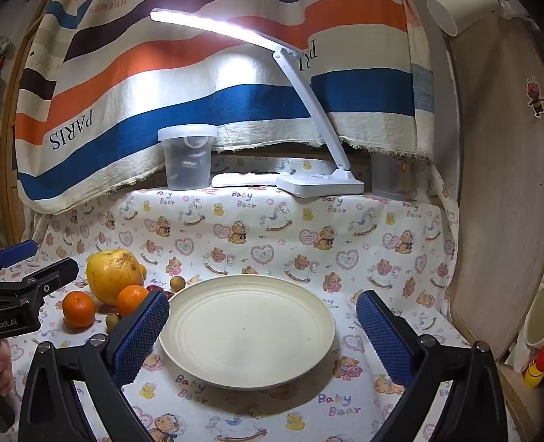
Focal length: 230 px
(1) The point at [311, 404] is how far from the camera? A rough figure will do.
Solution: Roughly 15 cm.
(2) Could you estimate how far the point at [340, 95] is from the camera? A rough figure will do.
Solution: Somewhere near 28 cm.
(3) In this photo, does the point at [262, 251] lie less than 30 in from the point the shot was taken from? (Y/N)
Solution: Y
